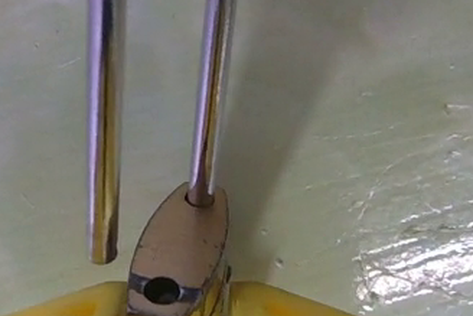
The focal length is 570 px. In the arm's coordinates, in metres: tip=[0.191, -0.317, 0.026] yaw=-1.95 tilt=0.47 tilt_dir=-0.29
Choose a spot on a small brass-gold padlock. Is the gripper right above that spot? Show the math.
Small brass-gold padlock: pixel (176, 260)
Spot straight below the gripper: (179, 274)
Error right in the image: about 0.001 m
Error up in the image: about 0.007 m
Image right, in the arm's axes = (cos(yaw), sin(yaw)) = (cos(-1.95), sin(-1.95)) = (-0.370, -0.929)
Image up, in the arm's axes = (-sin(yaw), cos(yaw)) = (0.929, -0.370)
Move = error right * image right + error up * image up = 0.001 * (-0.370, -0.929) + 0.007 * (0.929, -0.370) = (0.006, -0.004) m
Target = tip + move = (0.191, -0.317) + (0.006, -0.004) = (0.197, -0.321) m
Length of the move = sqrt(0.006^2 + (-0.004)^2) = 0.007 m
Lined up (within 0.02 m)? 0.007 < 0.02, so yes
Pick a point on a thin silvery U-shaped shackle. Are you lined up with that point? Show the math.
Thin silvery U-shaped shackle: pixel (104, 39)
Spot straight below the gripper: (179, 274)
Error right in the image: about -0.008 m
Error up in the image: about 0.038 m
Image right, in the arm's axes = (cos(yaw), sin(yaw)) = (cos(-1.95), sin(-1.95)) = (-0.370, -0.929)
Image up, in the arm's axes = (-sin(yaw), cos(yaw)) = (0.929, -0.370)
Move = error right * image right + error up * image up = -0.008 * (-0.370, -0.929) + 0.038 * (0.929, -0.370) = (0.038, -0.007) m
Target = tip + move = (0.191, -0.317) + (0.038, -0.007) = (0.229, -0.324) m
Length of the move = sqrt(0.038^2 + (-0.007)^2) = 0.039 m
Lined up (within 0.02 m)? 0.039 >= 0.02, so no
